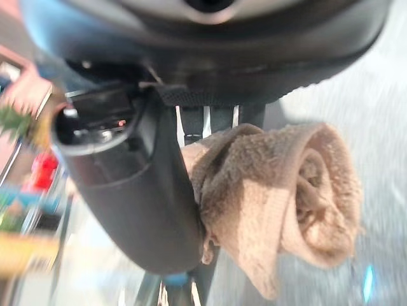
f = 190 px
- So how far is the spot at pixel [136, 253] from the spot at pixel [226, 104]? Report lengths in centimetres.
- Around 6.5 cm
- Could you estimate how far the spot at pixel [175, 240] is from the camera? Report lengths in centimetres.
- Around 7.2 cm
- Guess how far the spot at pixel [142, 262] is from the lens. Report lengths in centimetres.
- Around 7.6 cm
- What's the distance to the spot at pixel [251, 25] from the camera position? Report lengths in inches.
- Around 1.7 in
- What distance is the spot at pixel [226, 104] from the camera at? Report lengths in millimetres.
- Around 70 mm
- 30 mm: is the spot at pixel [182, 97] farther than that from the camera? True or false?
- True
